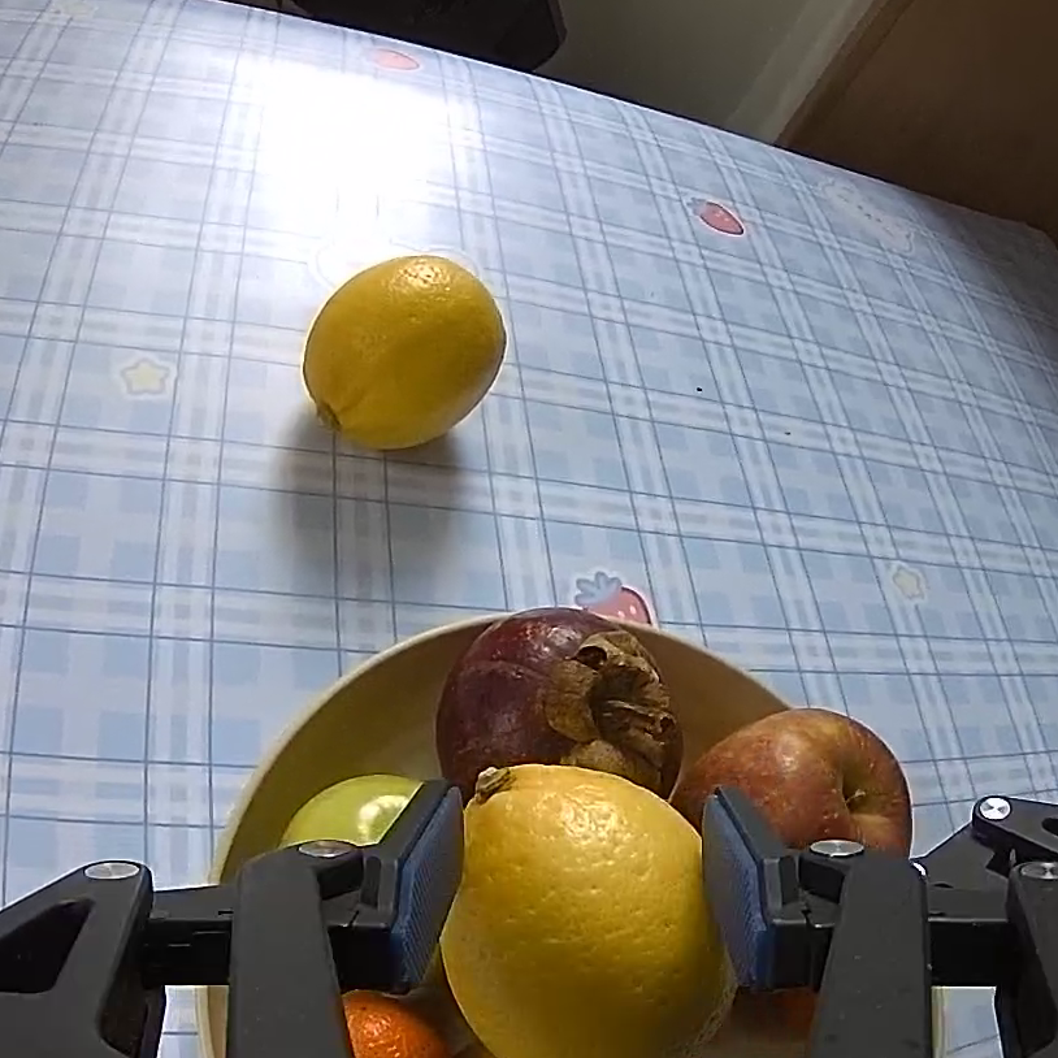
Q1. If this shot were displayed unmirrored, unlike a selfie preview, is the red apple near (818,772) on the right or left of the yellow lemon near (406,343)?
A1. Right

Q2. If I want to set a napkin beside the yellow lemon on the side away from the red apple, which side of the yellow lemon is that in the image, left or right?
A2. Left

